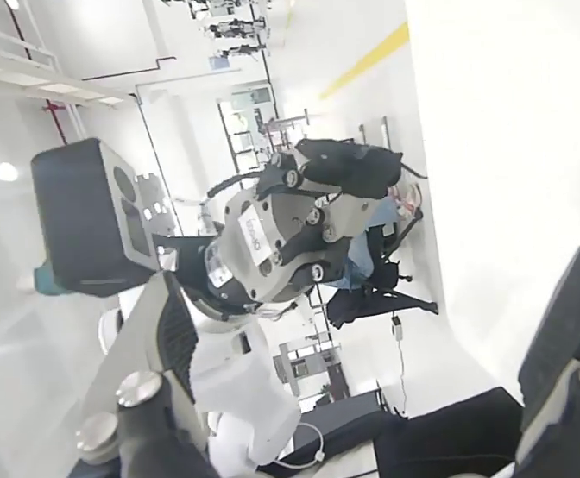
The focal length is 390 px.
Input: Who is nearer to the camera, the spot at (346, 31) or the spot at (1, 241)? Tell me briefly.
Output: The spot at (346, 31) is nearer.
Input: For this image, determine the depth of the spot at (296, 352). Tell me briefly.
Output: Maybe 5.93 m.
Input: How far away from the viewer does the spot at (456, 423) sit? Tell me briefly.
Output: Looks like 0.75 m.
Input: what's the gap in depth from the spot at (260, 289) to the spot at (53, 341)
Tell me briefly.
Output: The spot at (53, 341) is farther by 5.46 m.
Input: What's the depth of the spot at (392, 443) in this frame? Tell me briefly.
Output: I'd say 0.77 m.
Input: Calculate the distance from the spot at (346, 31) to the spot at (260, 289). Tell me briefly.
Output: I get 3.57 m.
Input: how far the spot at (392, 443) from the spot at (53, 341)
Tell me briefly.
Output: Looks like 5.95 m.
